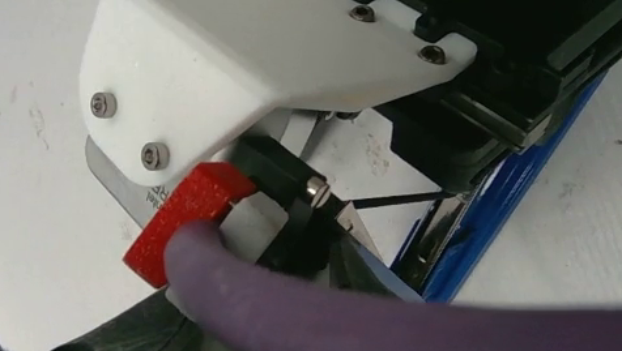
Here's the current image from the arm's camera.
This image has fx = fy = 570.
more remote of the surface at (531, 176) and the surface at (26, 196) - The surface at (26, 196)
measured distance the surface at (152, 85) to the surface at (443, 80) - 6 centimetres
the surface at (536, 191) camera range - 25 centimetres
greater camera distance (the surface at (346, 132), the surface at (566, 30)) - The surface at (346, 132)
the surface at (443, 80) camera depth - 12 centimetres
camera depth of the surface at (152, 85) - 11 centimetres
distance between the surface at (26, 196) and the surface at (536, 191) - 41 centimetres
the surface at (566, 30) / the surface at (531, 176) distance - 14 centimetres
